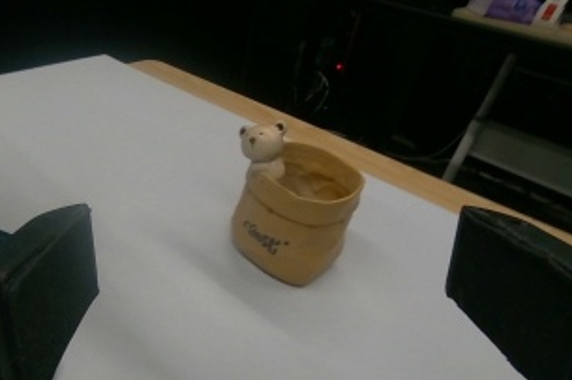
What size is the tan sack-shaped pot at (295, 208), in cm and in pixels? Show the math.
Real span ≈ 9.7 cm
Edge pixels: (272, 273), (317, 148)
Apparent span = √((317 - 272)² + (273 - 148)²) = 133 px
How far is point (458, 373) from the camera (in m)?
0.247
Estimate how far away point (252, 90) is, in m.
1.603
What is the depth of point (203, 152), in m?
0.432
